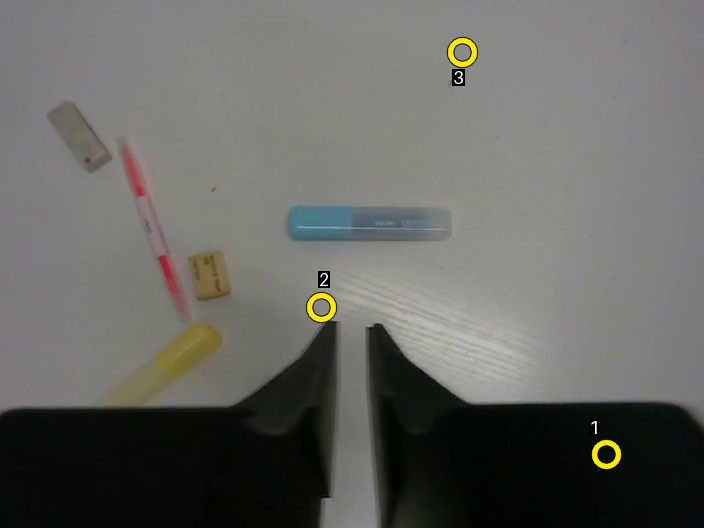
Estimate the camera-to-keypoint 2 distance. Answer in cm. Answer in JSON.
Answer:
{"estimate_cm": 31.5}
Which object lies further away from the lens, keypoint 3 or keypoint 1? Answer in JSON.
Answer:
{"estimate": "keypoint 3"}
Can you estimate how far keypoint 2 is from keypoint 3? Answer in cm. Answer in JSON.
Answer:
{"estimate_cm": 22.9}
